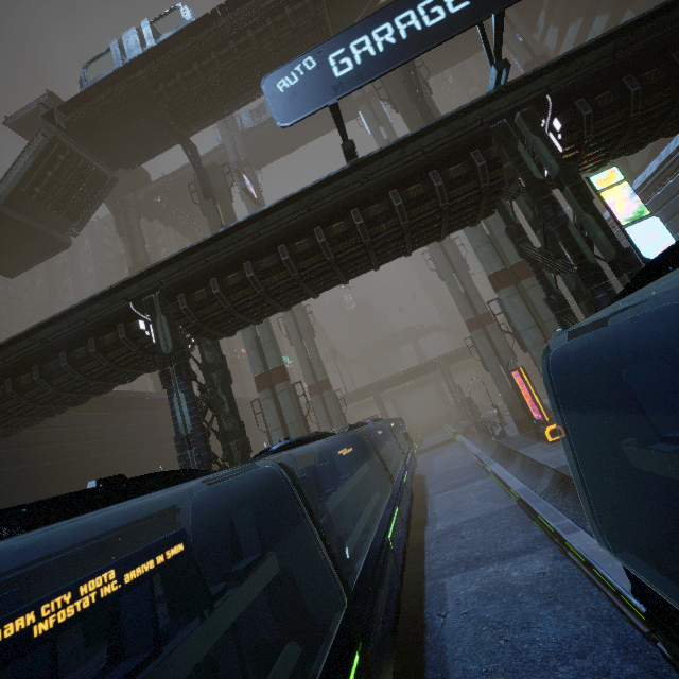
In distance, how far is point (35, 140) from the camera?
23047 mm

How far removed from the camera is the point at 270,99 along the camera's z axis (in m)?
9.68

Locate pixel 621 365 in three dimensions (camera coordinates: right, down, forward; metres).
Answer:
(3.81, 0.35, 4.59)

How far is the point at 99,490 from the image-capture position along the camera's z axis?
3748mm

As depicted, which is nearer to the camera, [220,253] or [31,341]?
[220,253]

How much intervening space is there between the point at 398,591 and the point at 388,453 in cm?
1224

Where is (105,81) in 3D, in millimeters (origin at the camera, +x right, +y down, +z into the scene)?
(-14686, -16217, 21312)

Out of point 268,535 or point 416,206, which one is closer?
point 268,535

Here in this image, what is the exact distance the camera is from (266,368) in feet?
71.1

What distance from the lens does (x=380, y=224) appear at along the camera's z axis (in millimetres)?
11086

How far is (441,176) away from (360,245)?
3.25 meters

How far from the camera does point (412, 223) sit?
11219 millimetres

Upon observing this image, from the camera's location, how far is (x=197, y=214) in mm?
49531

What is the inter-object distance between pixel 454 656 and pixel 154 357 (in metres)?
13.3

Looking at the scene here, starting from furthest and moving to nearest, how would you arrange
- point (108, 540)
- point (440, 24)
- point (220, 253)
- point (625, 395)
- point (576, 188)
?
point (108, 540)
point (220, 253)
point (576, 188)
point (440, 24)
point (625, 395)

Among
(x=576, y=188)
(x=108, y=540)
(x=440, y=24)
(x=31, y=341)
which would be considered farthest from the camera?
(x=108, y=540)

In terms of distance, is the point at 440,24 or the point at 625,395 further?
the point at 440,24

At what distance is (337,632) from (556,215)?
11.3m

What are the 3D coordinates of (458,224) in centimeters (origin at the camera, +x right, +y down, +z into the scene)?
(427, -412, 1215)

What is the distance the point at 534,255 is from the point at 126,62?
26.1m

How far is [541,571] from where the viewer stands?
10.4 meters

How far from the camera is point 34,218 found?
79.9 feet

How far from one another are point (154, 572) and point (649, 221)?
13126mm
